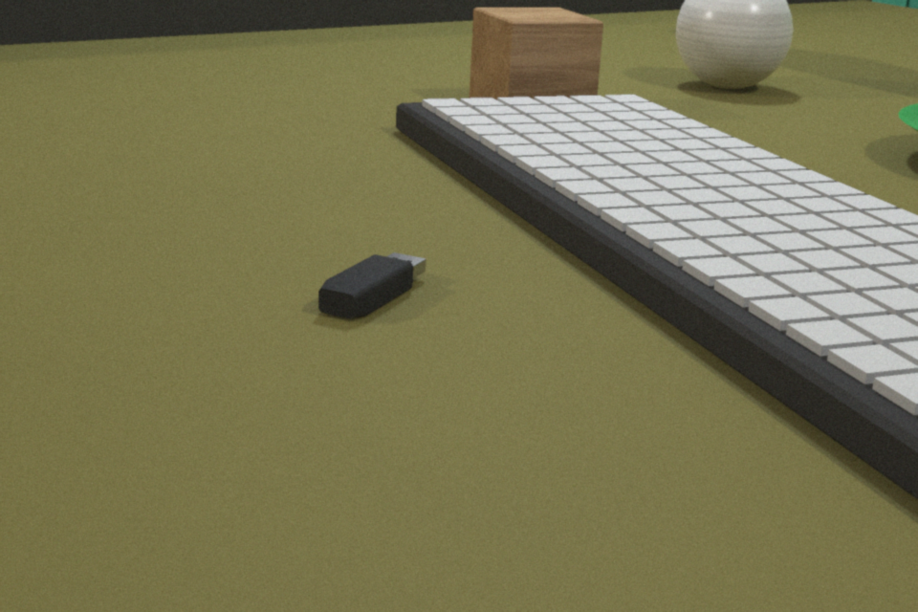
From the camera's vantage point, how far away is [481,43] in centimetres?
69.4

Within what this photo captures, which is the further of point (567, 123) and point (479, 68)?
point (479, 68)

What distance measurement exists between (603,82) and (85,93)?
0.29 metres

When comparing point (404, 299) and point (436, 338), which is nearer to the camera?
point (436, 338)

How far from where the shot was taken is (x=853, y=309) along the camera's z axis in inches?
14.95

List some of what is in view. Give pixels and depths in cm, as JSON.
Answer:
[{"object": "plug", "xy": [369, 285], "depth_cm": 40.1}]

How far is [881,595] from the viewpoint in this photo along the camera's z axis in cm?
26.9

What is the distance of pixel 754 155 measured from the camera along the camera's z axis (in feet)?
1.82

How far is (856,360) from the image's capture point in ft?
1.12

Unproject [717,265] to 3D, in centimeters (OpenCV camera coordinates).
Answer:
(7.9, -1.2, 41.2)

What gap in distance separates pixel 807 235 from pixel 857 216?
34 millimetres

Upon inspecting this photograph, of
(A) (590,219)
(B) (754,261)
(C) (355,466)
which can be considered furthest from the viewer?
(A) (590,219)

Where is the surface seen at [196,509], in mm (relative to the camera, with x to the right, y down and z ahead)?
(-56, 43, 287)

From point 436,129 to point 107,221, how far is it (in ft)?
0.55

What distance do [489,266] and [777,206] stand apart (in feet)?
0.36

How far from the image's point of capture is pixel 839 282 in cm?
40.5

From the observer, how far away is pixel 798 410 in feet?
1.14

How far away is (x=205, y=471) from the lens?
30.4cm
